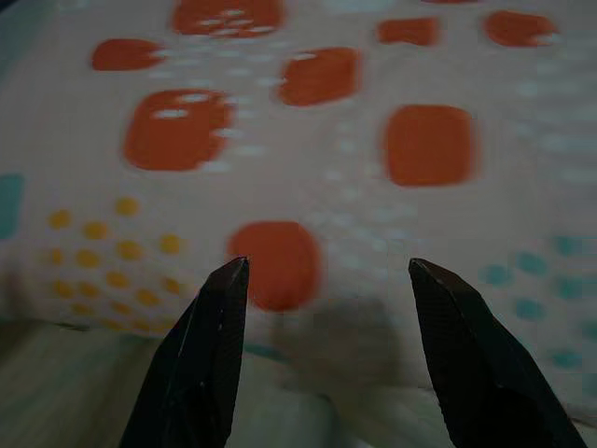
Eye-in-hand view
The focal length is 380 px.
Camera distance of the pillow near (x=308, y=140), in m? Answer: 0.240 metres
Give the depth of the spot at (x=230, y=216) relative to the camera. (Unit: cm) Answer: 22.8 centimetres
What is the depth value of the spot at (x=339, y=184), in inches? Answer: 9.0 inches
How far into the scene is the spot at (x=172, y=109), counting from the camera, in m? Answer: 0.257 metres
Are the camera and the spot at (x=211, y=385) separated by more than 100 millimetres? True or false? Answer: false
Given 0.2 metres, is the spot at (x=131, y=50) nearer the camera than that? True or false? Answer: false
